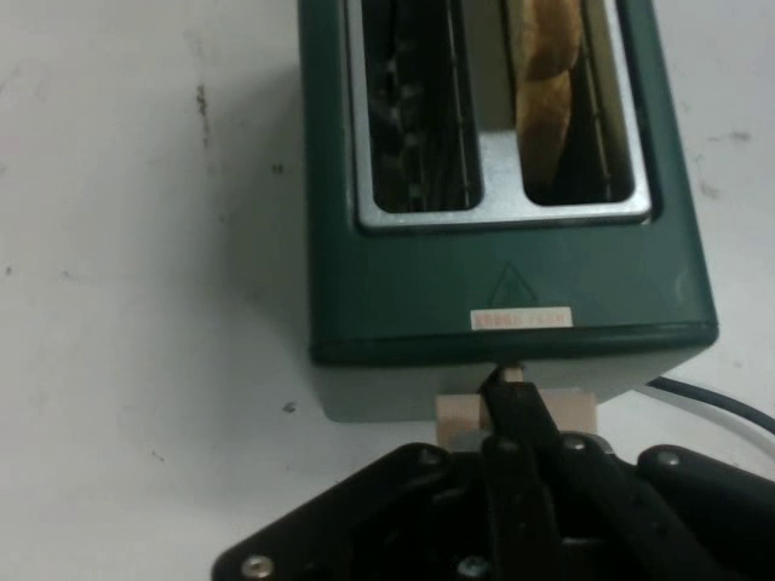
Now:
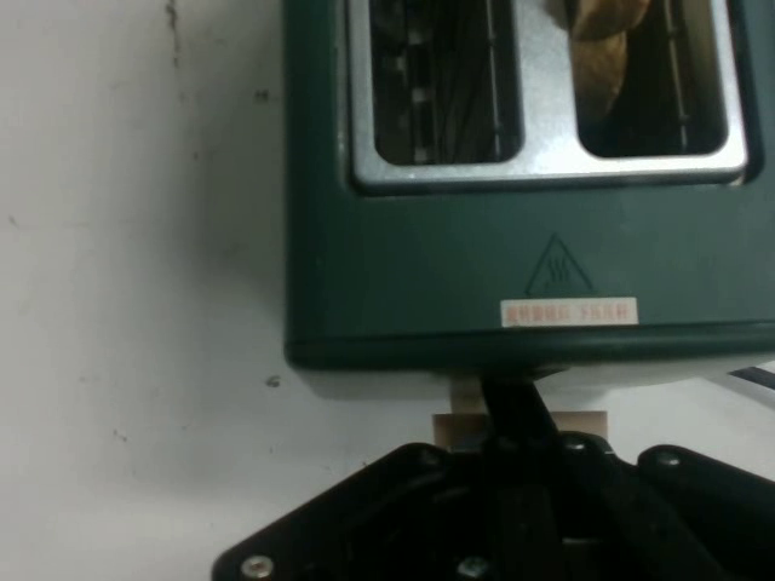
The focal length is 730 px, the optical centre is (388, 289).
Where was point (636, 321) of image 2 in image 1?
[570, 324]
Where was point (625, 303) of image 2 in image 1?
[562, 311]
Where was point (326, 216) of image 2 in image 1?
[338, 250]
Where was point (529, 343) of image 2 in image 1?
[492, 342]
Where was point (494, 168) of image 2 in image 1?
[462, 214]
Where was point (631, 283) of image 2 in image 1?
[567, 297]
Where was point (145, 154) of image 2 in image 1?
[179, 218]
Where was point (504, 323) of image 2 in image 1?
[473, 327]
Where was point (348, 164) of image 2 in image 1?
[354, 213]
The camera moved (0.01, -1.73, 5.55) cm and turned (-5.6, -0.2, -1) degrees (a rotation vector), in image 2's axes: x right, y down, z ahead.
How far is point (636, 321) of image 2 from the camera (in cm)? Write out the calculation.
Same point in image 1: (570, 324)
Lens distortion: small
Without the rotation = (570, 324) rotated by (5.6, 0.2, 1) degrees = (573, 256)
Disparity in y = 256 - 321 = -65 px
Pixels from centre = 256 - 289 = -33 px
Depth = (focal length * move down - pixels from centre * move ahead) / disparity = (730 * (-1.73) - (-33) * 5.55) / (-65) = (-1262.9 - (-183.15)) / (-65) = -1079.75 / (-65) = 16.6 cm
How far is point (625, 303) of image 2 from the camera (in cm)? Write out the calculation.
Same point in image 1: (562, 311)
Lens distortion: small
Without the rotation = (562, 311) rotated by (5.6, 0.2, 1) degrees = (565, 243)
Disparity in x = 565 - 625 = -60 px
Pixels from centre = 565 - 388 = 177 px
Depth = (focal length * move right - pixels from centre * move ahead) / disparity = (730 * 0.01 - 177 * 5.55) / (-60) = (7.3 - 982.35) / (-60) = -975.05 / (-60) = 16.3 cm
